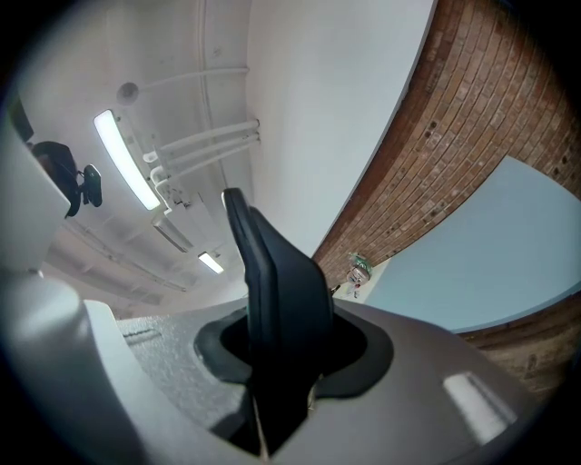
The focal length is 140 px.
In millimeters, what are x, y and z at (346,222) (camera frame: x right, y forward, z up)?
(551, 1406, 84)

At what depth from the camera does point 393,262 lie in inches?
40.40

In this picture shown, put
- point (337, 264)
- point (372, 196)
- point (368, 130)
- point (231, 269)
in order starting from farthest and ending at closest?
point (231, 269), point (337, 264), point (372, 196), point (368, 130)

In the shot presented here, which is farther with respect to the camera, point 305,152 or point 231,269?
point 231,269

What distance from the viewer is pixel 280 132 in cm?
122.3

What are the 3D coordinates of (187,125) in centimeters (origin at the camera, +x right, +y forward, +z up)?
(-125.2, 114.7, 122.4)

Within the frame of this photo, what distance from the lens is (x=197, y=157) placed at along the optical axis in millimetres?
1222

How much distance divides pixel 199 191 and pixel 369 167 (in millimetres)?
2222

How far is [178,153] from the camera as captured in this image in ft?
3.681

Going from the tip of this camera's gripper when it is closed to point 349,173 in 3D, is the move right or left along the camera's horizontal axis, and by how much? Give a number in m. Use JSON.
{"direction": "right", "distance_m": 0.417}

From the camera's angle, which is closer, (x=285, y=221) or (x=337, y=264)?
(x=337, y=264)

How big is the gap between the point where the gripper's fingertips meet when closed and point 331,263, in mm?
2093

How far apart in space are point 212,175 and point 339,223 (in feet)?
6.255

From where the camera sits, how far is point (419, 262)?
0.673 m

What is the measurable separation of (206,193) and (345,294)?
242.7 centimetres

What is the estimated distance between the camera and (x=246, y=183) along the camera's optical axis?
2342mm

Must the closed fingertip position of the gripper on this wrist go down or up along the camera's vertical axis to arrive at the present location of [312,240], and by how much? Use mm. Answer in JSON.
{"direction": "down", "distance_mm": 87}

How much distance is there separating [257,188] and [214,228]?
102.1cm

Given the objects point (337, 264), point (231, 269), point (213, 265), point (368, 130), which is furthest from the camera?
point (231, 269)

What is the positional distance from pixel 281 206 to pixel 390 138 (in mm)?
1587

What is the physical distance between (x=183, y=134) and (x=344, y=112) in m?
1.755

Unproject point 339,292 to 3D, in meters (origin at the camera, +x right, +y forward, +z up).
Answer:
(0.627, 1.785, -0.881)

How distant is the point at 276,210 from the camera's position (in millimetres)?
2234

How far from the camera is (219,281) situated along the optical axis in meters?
4.307

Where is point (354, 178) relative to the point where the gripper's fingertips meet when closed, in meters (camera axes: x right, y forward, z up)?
(0.453, 0.833, 0.434)

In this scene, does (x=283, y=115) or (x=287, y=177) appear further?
(x=287, y=177)

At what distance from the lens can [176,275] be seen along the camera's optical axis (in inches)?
113.33
